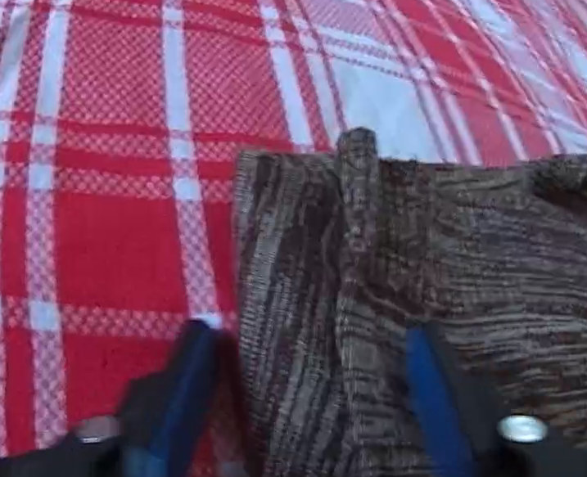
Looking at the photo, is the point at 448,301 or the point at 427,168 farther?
the point at 427,168

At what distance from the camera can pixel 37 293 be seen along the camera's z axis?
10.7 cm

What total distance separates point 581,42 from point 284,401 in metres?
0.539

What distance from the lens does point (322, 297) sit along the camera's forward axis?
0.118 metres

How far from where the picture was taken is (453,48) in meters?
0.258

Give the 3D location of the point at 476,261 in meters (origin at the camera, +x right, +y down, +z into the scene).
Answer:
(0.061, 0.008, 0.160)

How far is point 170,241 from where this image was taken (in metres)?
0.130

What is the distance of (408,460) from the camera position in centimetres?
10.2

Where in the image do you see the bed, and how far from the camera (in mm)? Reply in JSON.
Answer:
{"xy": [1, 59], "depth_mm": 131}

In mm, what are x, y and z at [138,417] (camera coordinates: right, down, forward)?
(-27, 32, 82)

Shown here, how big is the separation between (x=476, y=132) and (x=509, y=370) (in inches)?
4.63

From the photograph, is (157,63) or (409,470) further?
(157,63)

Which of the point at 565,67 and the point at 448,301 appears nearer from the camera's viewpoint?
the point at 448,301

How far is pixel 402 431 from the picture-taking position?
10.6cm

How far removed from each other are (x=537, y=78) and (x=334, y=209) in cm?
25.9

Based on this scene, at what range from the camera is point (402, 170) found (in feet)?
0.528

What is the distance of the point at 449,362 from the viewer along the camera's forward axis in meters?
0.095

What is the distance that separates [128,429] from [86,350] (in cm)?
3.5
